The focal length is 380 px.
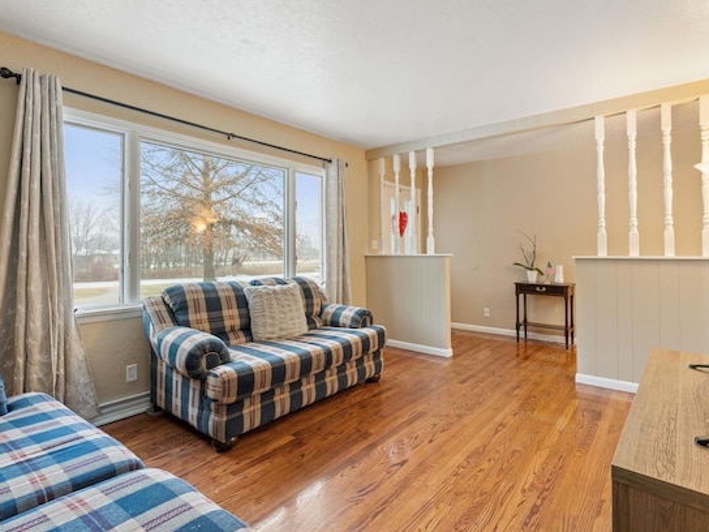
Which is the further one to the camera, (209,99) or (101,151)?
(209,99)

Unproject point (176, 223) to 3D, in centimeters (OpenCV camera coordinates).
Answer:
(-142, -34, 311)

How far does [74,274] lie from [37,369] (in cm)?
65

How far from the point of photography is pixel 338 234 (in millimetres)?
4252

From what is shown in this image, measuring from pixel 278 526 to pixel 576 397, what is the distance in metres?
2.39

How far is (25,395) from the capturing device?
188cm

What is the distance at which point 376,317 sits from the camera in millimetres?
4722

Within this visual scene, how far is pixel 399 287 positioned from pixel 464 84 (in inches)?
91.3

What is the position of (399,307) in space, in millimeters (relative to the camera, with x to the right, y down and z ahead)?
(541, 484, 4492)

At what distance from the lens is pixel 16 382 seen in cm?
217

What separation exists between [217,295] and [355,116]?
2.06 meters

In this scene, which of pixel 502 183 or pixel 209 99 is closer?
pixel 209 99

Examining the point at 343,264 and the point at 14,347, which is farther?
the point at 343,264

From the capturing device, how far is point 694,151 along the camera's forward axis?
3.80 m

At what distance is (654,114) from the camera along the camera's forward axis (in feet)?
11.0

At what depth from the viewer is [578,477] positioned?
6.07ft

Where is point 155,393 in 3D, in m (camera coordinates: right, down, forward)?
(-1.38, 0.88, 2.71)

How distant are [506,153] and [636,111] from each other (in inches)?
71.4

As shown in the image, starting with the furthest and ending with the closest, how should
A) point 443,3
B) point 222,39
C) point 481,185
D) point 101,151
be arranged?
point 481,185
point 101,151
point 222,39
point 443,3

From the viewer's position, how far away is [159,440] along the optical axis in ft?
7.80

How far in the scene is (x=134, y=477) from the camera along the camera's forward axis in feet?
3.94

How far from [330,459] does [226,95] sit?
282cm

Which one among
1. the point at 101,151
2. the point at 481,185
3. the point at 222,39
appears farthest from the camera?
the point at 481,185
